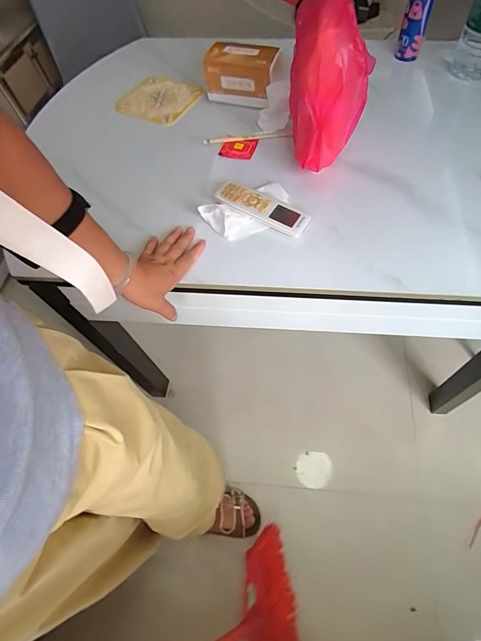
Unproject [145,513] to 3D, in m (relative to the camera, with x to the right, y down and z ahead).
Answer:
(-0.143, 0.297, 0.617)

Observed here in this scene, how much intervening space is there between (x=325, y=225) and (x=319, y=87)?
20.2cm

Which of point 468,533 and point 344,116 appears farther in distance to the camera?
point 468,533

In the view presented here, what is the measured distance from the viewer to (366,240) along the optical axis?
546 mm

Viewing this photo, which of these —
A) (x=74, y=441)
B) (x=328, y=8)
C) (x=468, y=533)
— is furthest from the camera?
(x=468, y=533)

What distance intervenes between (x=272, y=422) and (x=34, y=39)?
5.751 ft

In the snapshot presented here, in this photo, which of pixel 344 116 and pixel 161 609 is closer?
pixel 344 116

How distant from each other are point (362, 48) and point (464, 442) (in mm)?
1102

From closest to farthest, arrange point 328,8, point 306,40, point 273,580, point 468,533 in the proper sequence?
point 328,8 < point 306,40 < point 273,580 < point 468,533

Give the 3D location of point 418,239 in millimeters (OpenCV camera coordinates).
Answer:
(282, -130, 531)

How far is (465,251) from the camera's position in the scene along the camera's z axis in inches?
20.29

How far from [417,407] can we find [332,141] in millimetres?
968

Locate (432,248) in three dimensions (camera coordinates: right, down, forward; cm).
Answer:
(29.8, -11.2, 52.0)

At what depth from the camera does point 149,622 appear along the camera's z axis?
100.2cm

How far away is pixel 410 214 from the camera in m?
0.552

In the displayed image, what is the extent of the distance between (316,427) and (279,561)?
17.20 inches

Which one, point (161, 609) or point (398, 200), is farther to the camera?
point (161, 609)

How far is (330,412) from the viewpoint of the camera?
130.0 centimetres

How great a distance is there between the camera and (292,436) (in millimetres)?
1298

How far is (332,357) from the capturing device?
52.21 inches

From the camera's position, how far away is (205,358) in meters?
1.374

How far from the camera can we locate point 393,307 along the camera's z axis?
1.940ft

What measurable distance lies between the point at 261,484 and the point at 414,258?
34.51 inches
